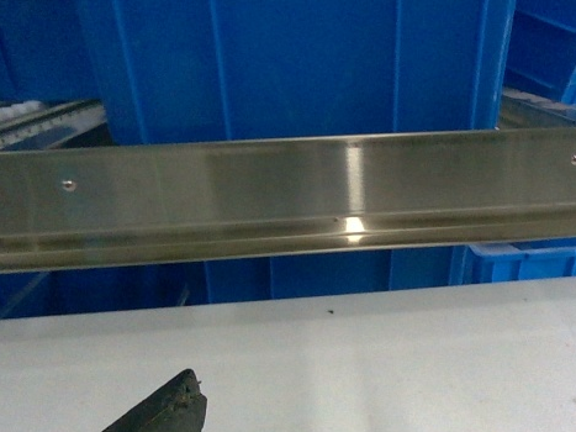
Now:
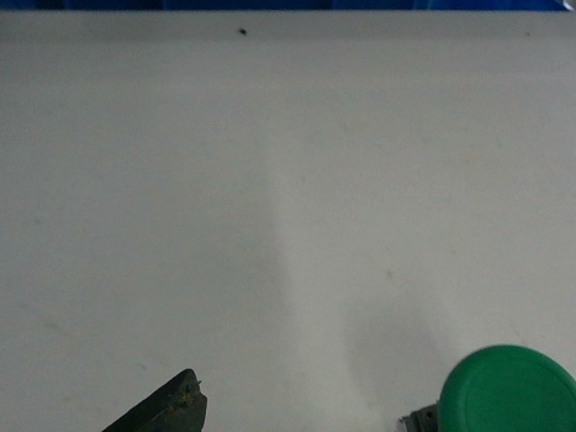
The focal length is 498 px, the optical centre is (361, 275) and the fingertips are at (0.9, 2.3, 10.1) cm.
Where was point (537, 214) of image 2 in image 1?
out of view
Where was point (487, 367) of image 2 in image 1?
out of view
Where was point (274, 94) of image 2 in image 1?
[351, 357]
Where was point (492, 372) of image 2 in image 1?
out of view
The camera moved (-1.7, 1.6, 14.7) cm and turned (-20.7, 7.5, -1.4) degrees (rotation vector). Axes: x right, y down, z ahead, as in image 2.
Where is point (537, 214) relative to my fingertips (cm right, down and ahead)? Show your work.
Same point in image 1: out of view, so can't triangulate
Depth by eye ≈ 25.6 cm
Right of the camera = (x − centre x) × depth / focal length = (537 − 361) × 25.6 / 498 = 9.0 cm
Down from the camera = (y − centre y) × depth / focal length = (214 − 275) × 25.6 / 498 = -3.1 cm
Offset = (right, down, depth) − fingertips = (9.0, -3.1, 25.6) − (0.9, 2.3, 10.1) = (8.1, -5.4, 15.5) cm
Between the fingers? no
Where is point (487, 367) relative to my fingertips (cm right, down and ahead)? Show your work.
Same point in image 1: out of view, so can't triangulate
Depth by eye ≈ 12.0 cm
Right of the camera = (x − centre x) × depth / focal length = (487 − 361) × 12.0 / 498 = 3.0 cm
Down from the camera = (y − centre y) × depth / focal length = (367 − 275) × 12.0 / 498 = 2.2 cm
Offset = (right, down, depth) − fingertips = (3.0, 2.2, 12.0) − (0.9, 2.3, 10.1) = (2.1, -0.1, 1.9) cm
Between the fingers? no
